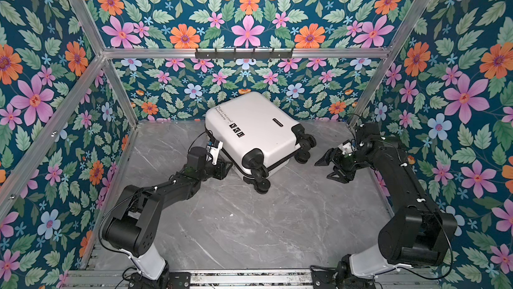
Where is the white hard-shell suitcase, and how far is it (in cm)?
(253, 132), 90.1 cm
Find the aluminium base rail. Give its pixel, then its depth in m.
(82, 284), 0.765 m
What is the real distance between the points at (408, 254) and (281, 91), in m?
0.83
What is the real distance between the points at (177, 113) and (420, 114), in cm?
105.0
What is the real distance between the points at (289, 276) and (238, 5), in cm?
96.0
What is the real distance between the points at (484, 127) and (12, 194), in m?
1.23
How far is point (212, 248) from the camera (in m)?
0.83
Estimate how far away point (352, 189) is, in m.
0.98
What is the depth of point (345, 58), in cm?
98.6
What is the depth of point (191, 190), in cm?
70.3
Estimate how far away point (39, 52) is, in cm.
66.8
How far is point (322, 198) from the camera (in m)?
0.95
